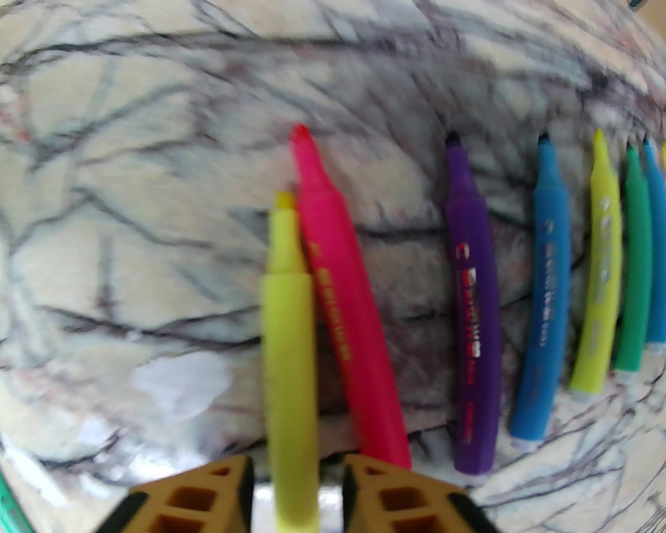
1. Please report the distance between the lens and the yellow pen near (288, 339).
The depth is 0.097 m.
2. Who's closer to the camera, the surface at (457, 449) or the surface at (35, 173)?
The surface at (457, 449), it seems.
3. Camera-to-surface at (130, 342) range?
That's 0.112 m.
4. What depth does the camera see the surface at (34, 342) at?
I'd say 0.114 m.
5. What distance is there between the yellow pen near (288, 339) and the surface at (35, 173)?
About 0.139 m, straight-line.
